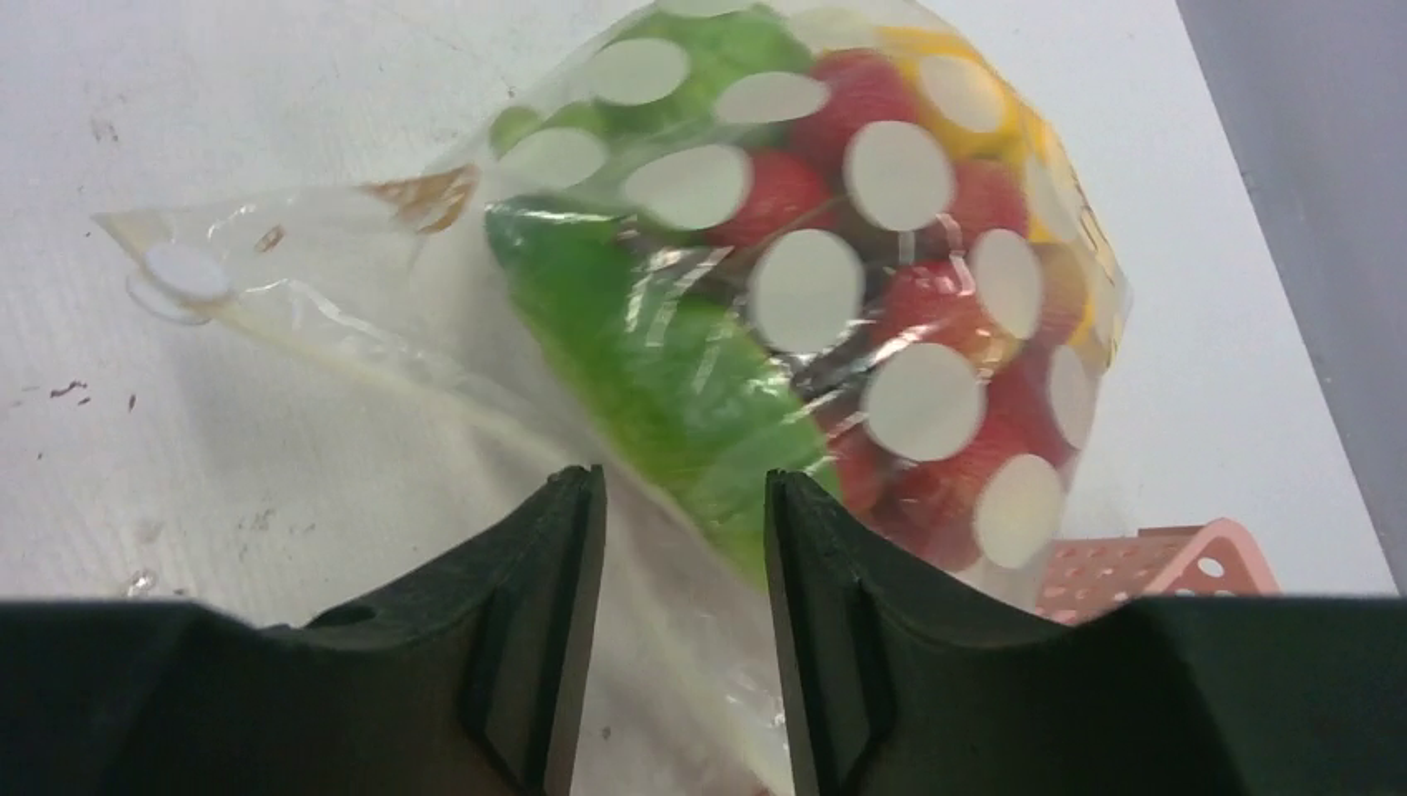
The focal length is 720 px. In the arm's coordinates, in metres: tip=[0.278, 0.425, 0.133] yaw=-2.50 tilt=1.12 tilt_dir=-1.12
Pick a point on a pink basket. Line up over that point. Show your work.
Pink basket: pixel (1193, 559)
Where the gripper would land: (651, 493)
Offset right in the picture ≈ 0.238 m
Offset up in the picture ≈ -0.018 m
Picture right, in the arm's axes = (cos(yaw), sin(yaw)) = (cos(-2.50), sin(-2.50)) = (-0.801, -0.598)
Picture up, in the arm's axes = (-sin(yaw), cos(yaw)) = (0.598, -0.801)
Move = offset right × picture right + offset up × picture up = 0.238 × (-0.801, -0.598) + (-0.018) × (0.598, -0.801) = (-0.201, -0.128) m
Goal = tip + move = (0.278, 0.425) + (-0.201, -0.128) = (0.077, 0.297) m
Length of the move = √((-0.201)² + (-0.128)²) = 0.238 m
Lined up already (within 0.02 m)? 0.238 ≥ 0.02, so no
